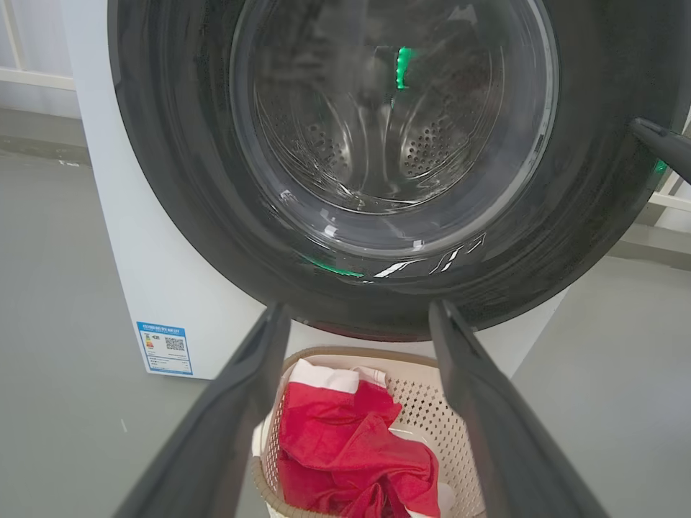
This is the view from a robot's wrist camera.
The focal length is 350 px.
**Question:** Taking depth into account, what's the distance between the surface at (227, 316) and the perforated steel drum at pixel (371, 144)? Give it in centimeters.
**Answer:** 30.6 centimeters

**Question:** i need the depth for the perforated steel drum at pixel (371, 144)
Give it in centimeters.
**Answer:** 41.0 centimeters

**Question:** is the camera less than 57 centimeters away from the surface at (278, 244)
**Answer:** Yes

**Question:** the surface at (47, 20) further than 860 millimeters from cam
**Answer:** Yes

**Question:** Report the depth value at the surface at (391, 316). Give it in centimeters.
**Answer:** 43.0 centimeters

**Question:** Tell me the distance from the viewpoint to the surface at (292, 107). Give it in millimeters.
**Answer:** 392 millimeters

